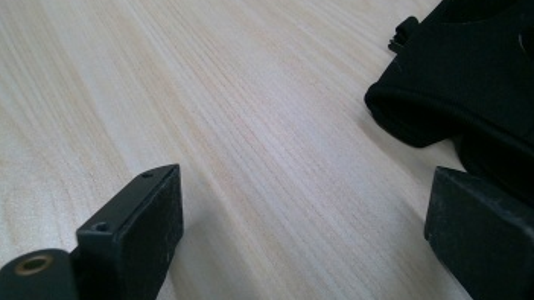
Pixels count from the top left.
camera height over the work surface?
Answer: The camera is at 10.3 cm.
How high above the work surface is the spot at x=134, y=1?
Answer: Its height is 0.0 cm.
